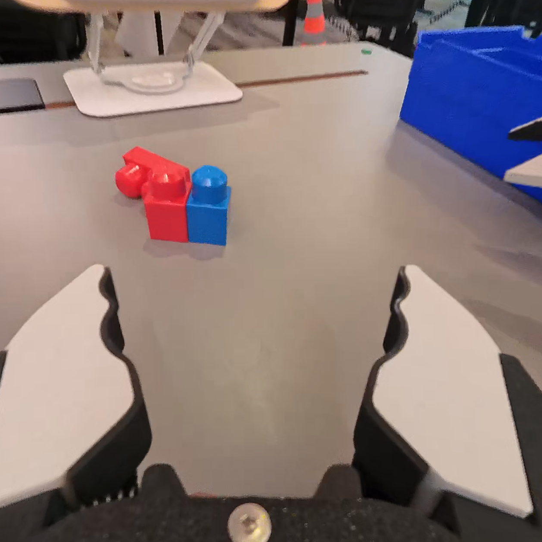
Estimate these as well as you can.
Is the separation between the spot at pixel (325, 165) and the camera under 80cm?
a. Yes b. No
a
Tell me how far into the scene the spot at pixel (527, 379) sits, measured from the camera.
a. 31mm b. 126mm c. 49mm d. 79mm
d
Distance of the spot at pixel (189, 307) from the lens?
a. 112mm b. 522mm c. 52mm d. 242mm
d
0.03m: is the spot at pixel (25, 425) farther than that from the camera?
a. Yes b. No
a
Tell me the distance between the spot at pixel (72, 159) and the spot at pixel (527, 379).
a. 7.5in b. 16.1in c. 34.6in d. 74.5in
b
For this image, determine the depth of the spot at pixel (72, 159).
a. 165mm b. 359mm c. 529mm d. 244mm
b
